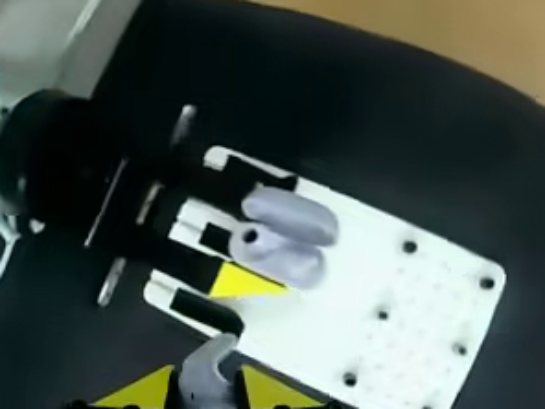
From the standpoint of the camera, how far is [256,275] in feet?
0.66

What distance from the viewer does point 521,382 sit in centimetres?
28.4

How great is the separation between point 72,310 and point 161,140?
196mm

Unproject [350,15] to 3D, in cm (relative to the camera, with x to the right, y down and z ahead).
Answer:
(29.5, -67.3, 126.3)

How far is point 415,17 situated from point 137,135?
123.3 cm

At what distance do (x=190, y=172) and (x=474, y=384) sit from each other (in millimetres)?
301

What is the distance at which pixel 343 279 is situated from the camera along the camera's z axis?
1.052ft

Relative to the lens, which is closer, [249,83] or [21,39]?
[249,83]

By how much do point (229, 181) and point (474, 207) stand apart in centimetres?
23.8

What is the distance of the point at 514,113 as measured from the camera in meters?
0.34

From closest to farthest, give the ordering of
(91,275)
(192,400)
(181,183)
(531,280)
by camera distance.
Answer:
(192,400) → (181,183) → (531,280) → (91,275)

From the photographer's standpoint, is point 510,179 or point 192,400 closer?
point 192,400

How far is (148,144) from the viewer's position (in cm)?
38.0

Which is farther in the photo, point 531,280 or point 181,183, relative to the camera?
point 531,280

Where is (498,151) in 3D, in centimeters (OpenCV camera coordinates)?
(22.2, -5.4, 33.4)

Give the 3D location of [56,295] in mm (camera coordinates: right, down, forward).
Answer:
(-223, 94, 353)

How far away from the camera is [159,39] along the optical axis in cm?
40.9

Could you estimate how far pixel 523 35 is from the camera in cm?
115.9

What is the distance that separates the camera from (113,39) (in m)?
0.41

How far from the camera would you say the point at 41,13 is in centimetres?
46.1

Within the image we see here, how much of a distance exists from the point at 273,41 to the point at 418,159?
19.0 centimetres

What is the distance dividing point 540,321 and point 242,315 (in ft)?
0.94

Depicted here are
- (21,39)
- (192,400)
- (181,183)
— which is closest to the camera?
(192,400)
